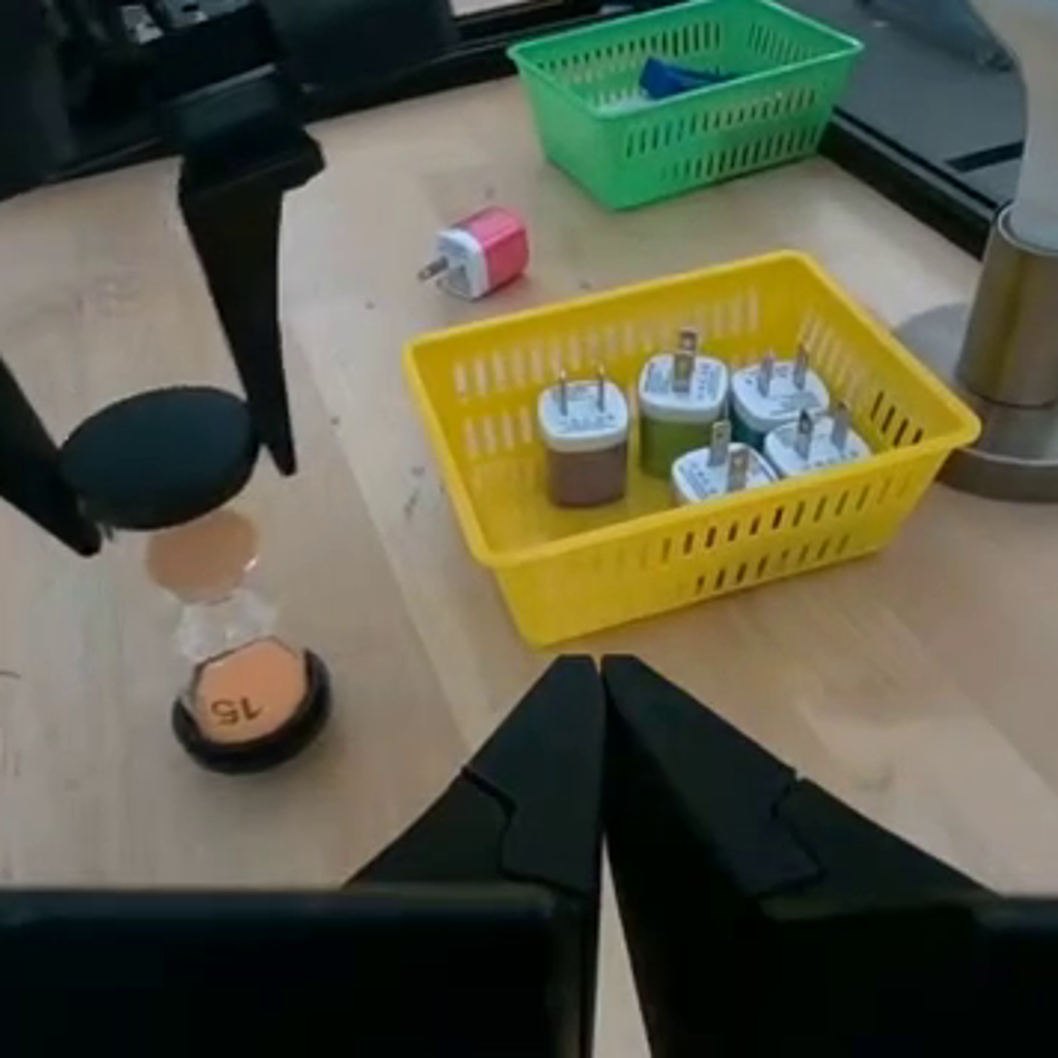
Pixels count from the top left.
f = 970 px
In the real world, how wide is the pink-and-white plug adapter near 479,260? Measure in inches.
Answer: roughly 1.3 in
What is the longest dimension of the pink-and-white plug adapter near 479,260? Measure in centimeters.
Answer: roughly 4.8 cm
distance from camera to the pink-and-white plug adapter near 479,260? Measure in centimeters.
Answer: roughly 43.1 cm
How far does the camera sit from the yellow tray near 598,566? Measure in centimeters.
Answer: roughly 27.3 cm
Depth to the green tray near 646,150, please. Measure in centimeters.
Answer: roughly 46.9 cm
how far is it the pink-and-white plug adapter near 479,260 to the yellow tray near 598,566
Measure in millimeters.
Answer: roughly 209 mm
